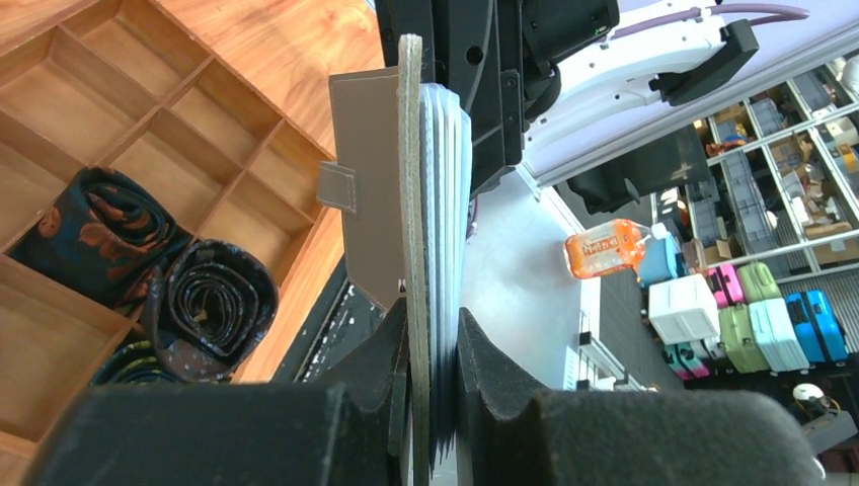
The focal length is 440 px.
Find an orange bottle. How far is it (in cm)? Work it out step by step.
Pixel: (607, 250)
Edges: (564, 253), (651, 242)
Apparent span = sqrt((651 - 564)**2 + (253 - 242)**2) = 88 px
True span ~ 17.2 cm
Depth = focal length * true span / apparent span = 440 * 17.2 / 88 = 86.0 cm
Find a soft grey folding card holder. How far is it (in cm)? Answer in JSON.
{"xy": [359, 179], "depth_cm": 16.6}
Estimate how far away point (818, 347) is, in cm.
334.2
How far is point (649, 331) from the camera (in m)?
3.790
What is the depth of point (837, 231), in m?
3.696
